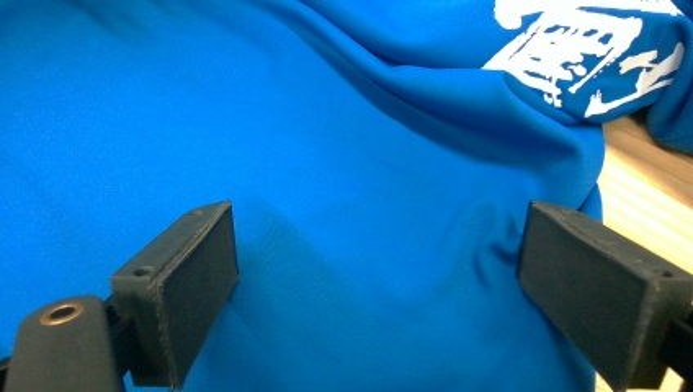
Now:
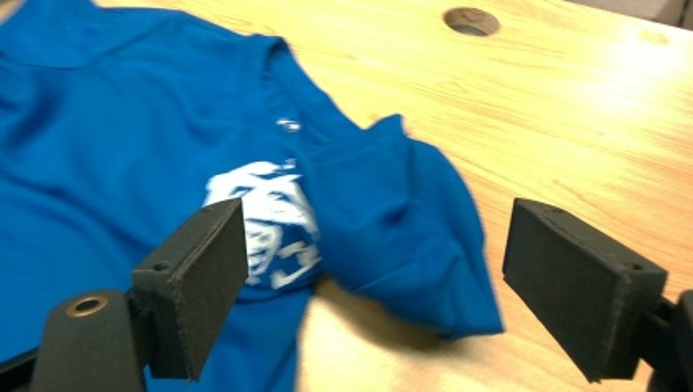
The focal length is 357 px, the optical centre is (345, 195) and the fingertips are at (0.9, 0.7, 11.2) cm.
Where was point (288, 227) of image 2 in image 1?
[653, 25]
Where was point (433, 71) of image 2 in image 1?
out of view
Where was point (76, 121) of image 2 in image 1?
out of view
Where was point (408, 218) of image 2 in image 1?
out of view
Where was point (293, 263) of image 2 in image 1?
[628, 84]
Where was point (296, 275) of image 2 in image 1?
[615, 104]
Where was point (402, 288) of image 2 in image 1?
out of view
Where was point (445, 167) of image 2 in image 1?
out of view
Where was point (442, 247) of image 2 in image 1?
out of view
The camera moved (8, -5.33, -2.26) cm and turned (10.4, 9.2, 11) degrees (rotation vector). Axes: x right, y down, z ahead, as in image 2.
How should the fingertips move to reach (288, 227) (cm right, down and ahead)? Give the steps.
Match in image 1: (653, 25)
Lens distortion: small
Without the rotation = (653, 25) rotated by (-10.4, -9.2, -11) degrees = (523, 71)
Disparity in x = 523 - 288 = 235 px
Pixels from centre = 523 - 345 = 178 px
Depth = (focal length * move right - pixels from centre * move ahead) / disparity = (357 * 8 - 178 * (-2.26)) / 235 = (2856 - (-402.28)) / 235 = 3258.28 / 235 = 13.9 cm
Right of the camera = (x - centre x) * depth / focal length = (288 - 345) * 13.9 / 357 = -2.2 cm
Down from the camera = (y - centre y) * depth / focal length = (227 - 195) * 13.9 / 357 = 1.2 cm
From the fingertips = (right, down, depth) - fingertips = (-2.2, 1.2, 13.9) - (0.9, 0.7, 11.2) = (-3.1, 0.5, 2.7) cm
Would closing now pinch that exact spot? no
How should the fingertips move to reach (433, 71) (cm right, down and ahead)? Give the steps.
Match in image 1: out of view, so can't triangulate
Depth: about 25.8 cm
Right of the camera = (x - centre x) * depth / focal length = (433 - 345) * 25.8 / 357 = 6.4 cm
Down from the camera = (y - centre y) * depth / focal length = (71 - 195) * 25.8 / 357 = -9.0 cm
From the fingertips = (right, down, depth) - fingertips = (6.4, -9.0, 25.8) - (0.9, 0.7, 11.2) = (5.5, -9.7, 14.6) cm
Would closing now pinch that exact spot? no
